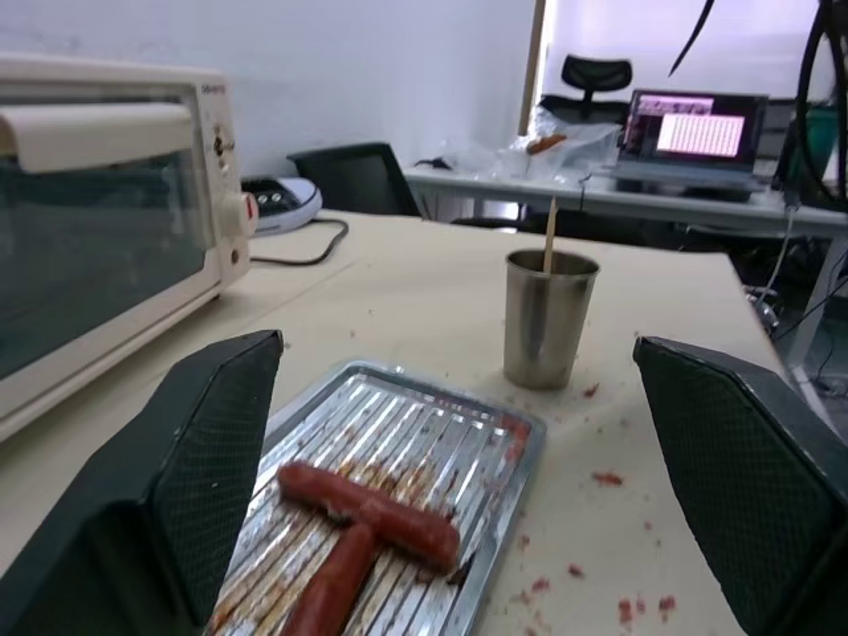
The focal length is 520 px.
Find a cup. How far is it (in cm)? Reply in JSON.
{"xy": [546, 304], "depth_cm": 33.4}
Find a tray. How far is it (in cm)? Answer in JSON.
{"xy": [455, 453], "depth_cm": 28.5}
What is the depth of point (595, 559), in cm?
22.6
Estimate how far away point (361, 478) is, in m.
0.26
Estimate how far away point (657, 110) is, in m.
1.56
